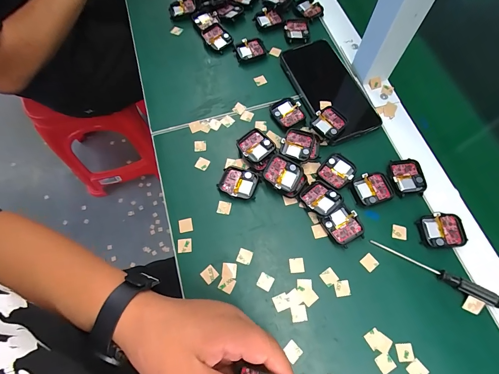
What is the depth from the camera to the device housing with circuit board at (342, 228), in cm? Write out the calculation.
Edge pixels: (342, 204), (363, 237)
Physical size across the view ≈ 4.3 cm
Size in pixels = √((363 - 342)² + (237 - 204)²) = 39 px
Focal length ≈ 280 px
Depth = focal length · physical size / size in pixels = 280 · 4.3 / 39 = 30.9 cm
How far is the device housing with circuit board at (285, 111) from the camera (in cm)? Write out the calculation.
Edge pixels: (274, 119), (301, 104)
Physical size across the view ≈ 4.2 cm
Size in pixels = √((301 - 274)² + (119 - 104)²) = 31 px
Depth = focal length · physical size / size in pixels = 280 · 4.2 / 31 = 37.9 cm
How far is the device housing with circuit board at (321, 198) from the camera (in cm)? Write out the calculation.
Edge pixels: (308, 186), (333, 211)
Physical size across the view ≈ 4.2 cm
Size in pixels = √((333 - 308)² + (211 - 186)²) = 35 px
Depth = focal length · physical size / size in pixels = 280 · 4.2 / 35 = 33.6 cm
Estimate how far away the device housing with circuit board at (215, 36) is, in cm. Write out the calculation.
Edge pixels: (207, 28), (225, 48)
Physical size across the view ≈ 4.1 cm
Size in pixels = √((225 - 207)² + (48 - 28)²) = 27 px
Depth = focal length · physical size / size in pixels = 280 · 4.1 / 27 = 42.5 cm
